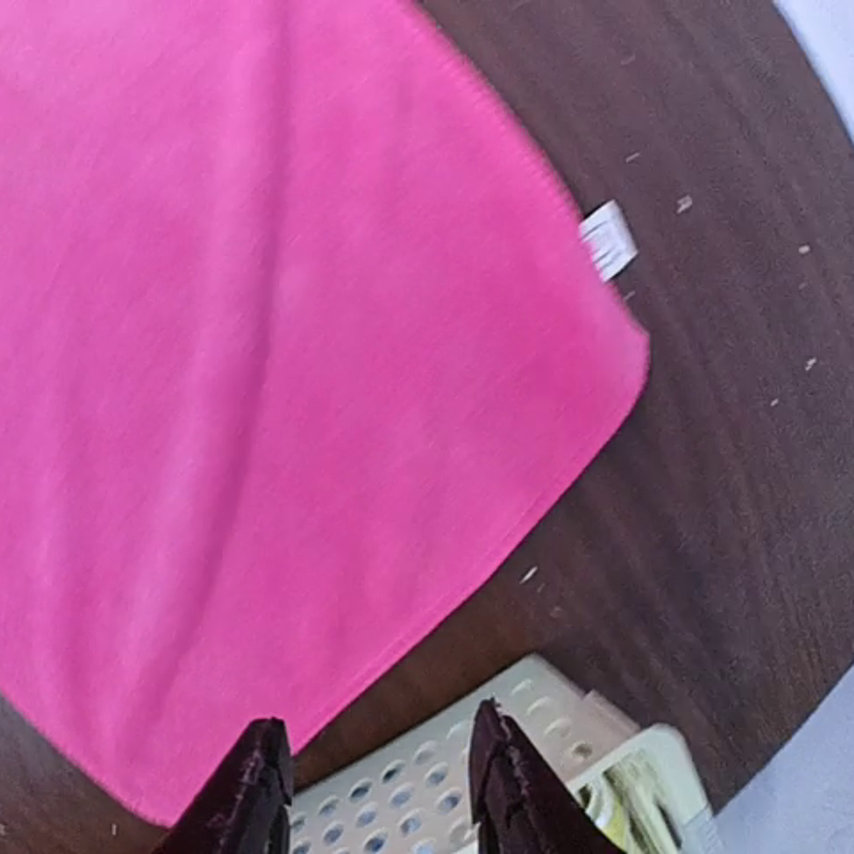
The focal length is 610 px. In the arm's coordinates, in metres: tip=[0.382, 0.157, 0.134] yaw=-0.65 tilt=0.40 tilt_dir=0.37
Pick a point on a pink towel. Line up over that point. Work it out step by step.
Pink towel: at (212, 337)
Going straight down, the gripper lands at: (309, 552)
Offset right in the image ≈ -0.029 m
Offset up in the image ≈ 0.077 m
Image right, in the arm's axes = (cos(yaw), sin(yaw)) = (cos(-0.65), sin(-0.65)) = (0.796, -0.605)
Image up, in the arm's axes = (-sin(yaw), cos(yaw)) = (0.605, 0.796)
Move = offset right * image right + offset up * image up = -0.029 * (0.796, -0.605) + 0.077 * (0.605, 0.796) = (0.024, 0.079) m
New position = tip + move = (0.382, 0.157) + (0.024, 0.079) = (0.406, 0.236) m
Distance to move = sqrt(0.024^2 + 0.079^2) = 0.083 m
Lined up to begin with (within 0.02 m)? 0.083 >= 0.02, so no
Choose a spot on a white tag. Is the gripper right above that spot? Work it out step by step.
White tag: at (604, 230)
Going straight down, the gripper lands at: (309, 552)
Offset right in the image ≈ 0.120 m
Offset up in the image ≈ 0.119 m
Image right, in the arm's axes = (cos(yaw), sin(yaw)) = (cos(-0.65), sin(-0.65)) = (0.796, -0.605)
Image up, in the arm's axes = (-sin(yaw), cos(yaw)) = (0.605, 0.796)
Move = offset right * image right + offset up * image up = 0.120 * (0.796, -0.605) + 0.119 * (0.605, 0.796) = (0.168, 0.022) m
New position = tip + move = (0.382, 0.157) + (0.168, 0.022) = (0.550, 0.179) m
Distance to move = sqrt(0.168^2 + 0.022^2) = 0.169 m
Lined up (within 0.02 m)? 0.169 >= 0.02, so no
